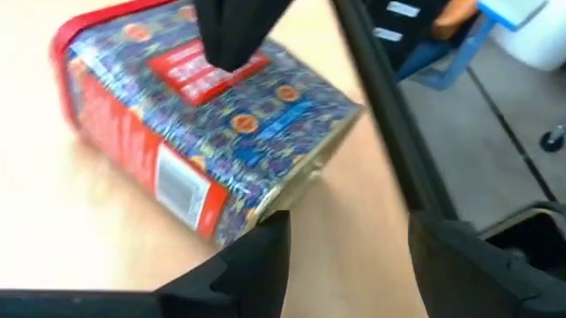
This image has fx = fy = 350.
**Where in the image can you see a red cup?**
Not visible.

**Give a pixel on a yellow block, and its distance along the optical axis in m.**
No yellow block in view.

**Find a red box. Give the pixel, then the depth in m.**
column 200, row 108, 0.102 m

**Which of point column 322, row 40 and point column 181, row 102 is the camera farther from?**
point column 322, row 40

